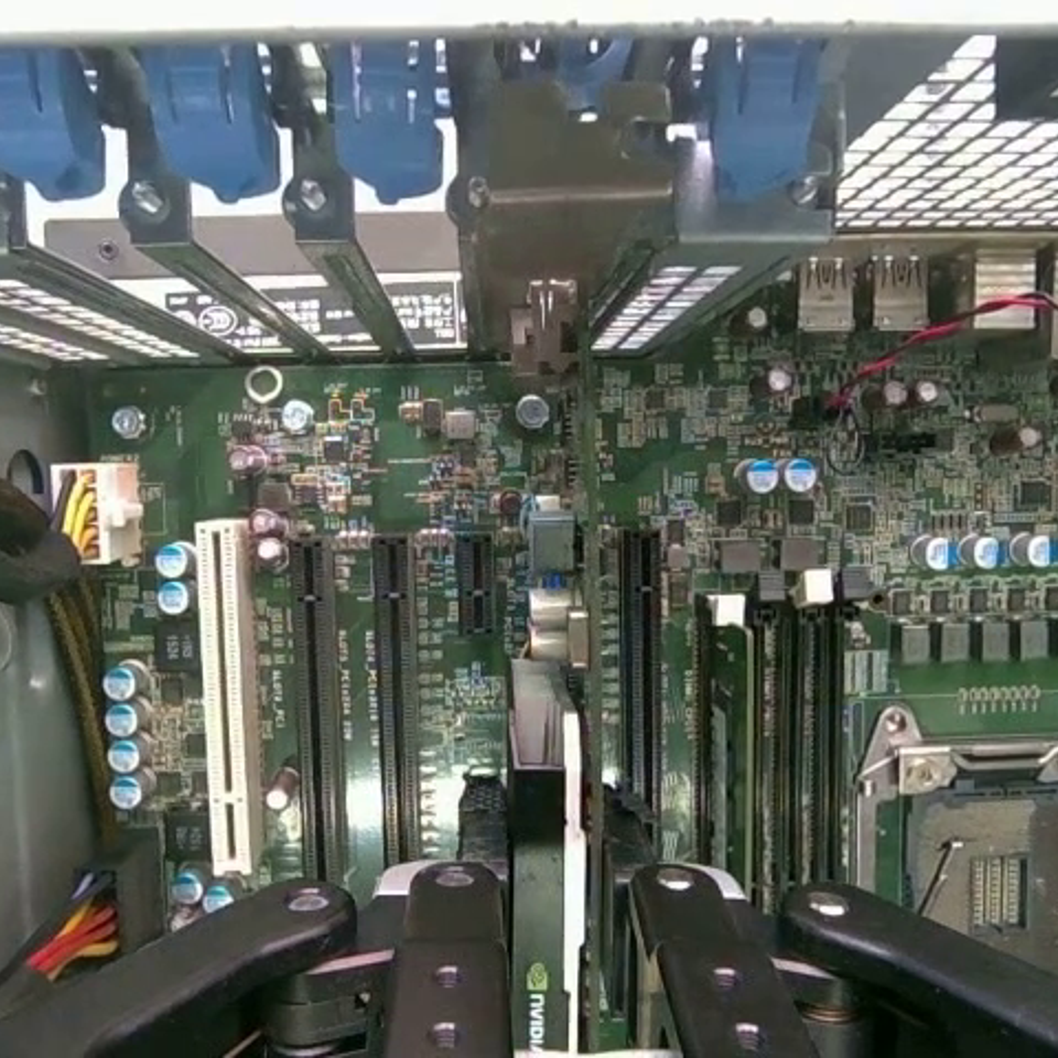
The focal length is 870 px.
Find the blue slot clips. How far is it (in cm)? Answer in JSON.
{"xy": [384, 111], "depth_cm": 9.4}
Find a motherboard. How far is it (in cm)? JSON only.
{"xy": [902, 444], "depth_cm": 21.2}
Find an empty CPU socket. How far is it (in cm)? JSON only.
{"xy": [1001, 849], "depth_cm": 22.7}
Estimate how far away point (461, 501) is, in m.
0.218
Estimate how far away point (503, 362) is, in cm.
21.6
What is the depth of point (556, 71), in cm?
9.7
